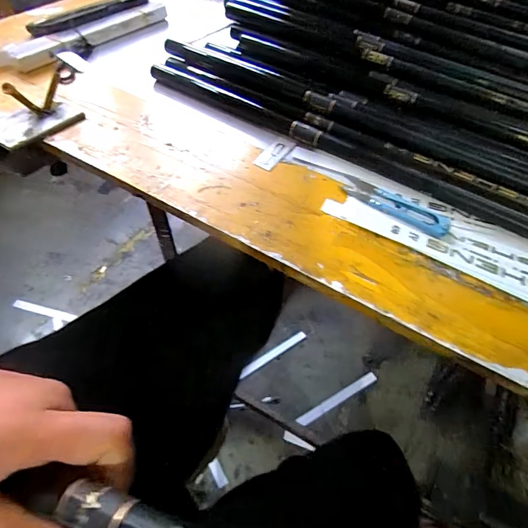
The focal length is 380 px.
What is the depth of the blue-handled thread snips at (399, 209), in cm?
34.0
